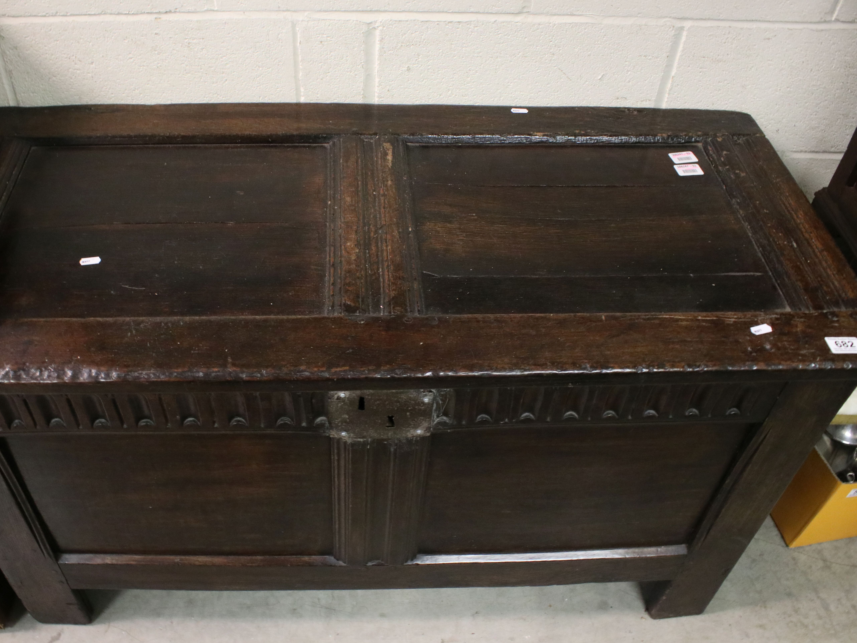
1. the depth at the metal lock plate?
1.27 meters.
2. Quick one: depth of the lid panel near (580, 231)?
1.37 meters.
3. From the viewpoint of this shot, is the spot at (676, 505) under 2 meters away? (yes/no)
Yes.
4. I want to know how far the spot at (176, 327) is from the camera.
1.23 meters.
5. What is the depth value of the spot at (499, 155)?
1.49 meters.
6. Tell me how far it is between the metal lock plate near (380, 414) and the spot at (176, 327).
0.27 meters.
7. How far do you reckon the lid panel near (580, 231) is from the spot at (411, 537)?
0.48 meters.
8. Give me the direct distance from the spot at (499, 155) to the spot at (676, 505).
0.55 meters.
